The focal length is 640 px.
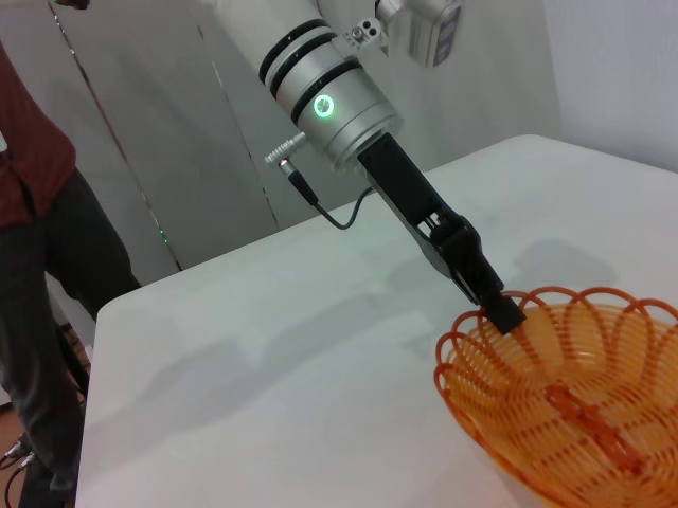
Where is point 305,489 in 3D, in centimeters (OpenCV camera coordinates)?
(-2.6, 14.8, 40.8)

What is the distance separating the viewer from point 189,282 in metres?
0.750

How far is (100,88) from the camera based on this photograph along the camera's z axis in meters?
1.887

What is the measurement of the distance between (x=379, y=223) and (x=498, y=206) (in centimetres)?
13.7

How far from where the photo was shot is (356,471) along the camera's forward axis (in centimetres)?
41.1

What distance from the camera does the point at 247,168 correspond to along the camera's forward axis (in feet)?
6.792

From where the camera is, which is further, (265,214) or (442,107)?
(265,214)

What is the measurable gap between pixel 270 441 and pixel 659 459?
0.250m

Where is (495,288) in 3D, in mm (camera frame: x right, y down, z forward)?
(90, 19, 388)

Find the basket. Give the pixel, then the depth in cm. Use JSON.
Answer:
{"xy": [561, 424], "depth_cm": 37.5}

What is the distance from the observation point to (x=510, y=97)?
3.474 ft

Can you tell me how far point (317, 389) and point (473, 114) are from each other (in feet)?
2.792

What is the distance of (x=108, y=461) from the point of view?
1.605 feet

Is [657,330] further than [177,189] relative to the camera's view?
No

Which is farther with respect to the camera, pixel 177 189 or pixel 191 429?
pixel 177 189

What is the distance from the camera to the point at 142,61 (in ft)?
6.139

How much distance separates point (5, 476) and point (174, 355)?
4.306 feet

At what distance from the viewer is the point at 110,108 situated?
1918 millimetres
